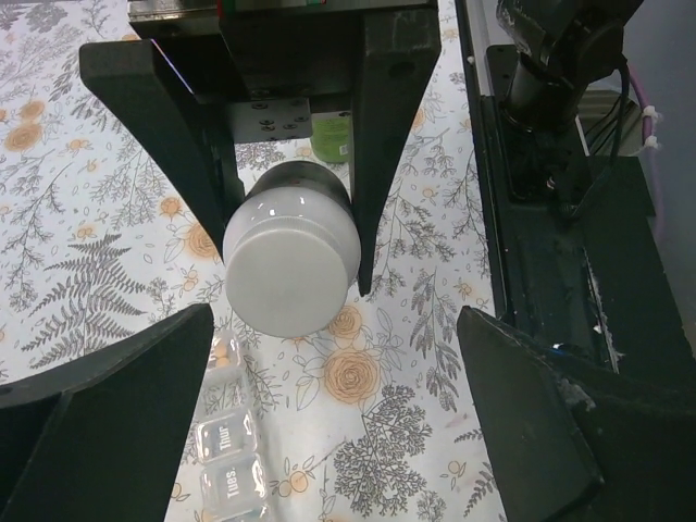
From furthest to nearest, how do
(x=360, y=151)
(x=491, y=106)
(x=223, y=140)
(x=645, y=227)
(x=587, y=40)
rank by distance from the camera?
(x=491, y=106)
(x=645, y=227)
(x=587, y=40)
(x=223, y=140)
(x=360, y=151)

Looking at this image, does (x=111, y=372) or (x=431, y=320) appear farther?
(x=431, y=320)

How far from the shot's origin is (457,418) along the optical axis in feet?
0.946

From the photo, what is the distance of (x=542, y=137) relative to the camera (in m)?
0.384

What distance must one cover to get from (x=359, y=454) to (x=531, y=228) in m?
0.224

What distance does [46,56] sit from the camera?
51.4 centimetres

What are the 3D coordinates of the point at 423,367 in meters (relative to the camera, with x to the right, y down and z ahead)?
(0.060, 0.073, 0.306)

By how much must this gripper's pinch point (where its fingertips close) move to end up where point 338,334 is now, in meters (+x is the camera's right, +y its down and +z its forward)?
(0.001, 0.034, 0.173)

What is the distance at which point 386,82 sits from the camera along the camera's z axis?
0.124 metres

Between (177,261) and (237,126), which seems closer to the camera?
(237,126)

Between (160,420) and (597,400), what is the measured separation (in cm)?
9.6

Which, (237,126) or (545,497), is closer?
(545,497)

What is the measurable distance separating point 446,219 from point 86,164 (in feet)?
1.169

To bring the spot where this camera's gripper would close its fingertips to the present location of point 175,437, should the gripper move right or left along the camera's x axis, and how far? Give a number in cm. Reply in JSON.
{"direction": "left", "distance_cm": 4.3}

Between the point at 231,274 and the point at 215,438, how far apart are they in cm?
18.7

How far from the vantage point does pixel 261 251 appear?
12.7 centimetres

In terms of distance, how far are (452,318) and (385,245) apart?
8.1cm

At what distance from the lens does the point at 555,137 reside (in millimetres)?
383

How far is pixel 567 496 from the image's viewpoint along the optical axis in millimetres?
79

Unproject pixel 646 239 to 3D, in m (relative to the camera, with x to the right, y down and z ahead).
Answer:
(0.246, -0.020, 0.337)

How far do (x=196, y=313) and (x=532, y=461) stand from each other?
10.0cm

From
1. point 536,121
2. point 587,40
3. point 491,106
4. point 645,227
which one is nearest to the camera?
point 587,40

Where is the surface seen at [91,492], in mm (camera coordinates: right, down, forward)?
(-46, 42, 78)

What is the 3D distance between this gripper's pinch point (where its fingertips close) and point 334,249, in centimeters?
3.1

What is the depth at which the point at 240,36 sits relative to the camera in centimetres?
12.0

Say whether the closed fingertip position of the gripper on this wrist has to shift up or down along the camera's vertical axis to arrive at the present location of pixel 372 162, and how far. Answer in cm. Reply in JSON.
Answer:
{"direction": "up", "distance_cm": 5.5}

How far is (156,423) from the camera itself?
0.341 ft
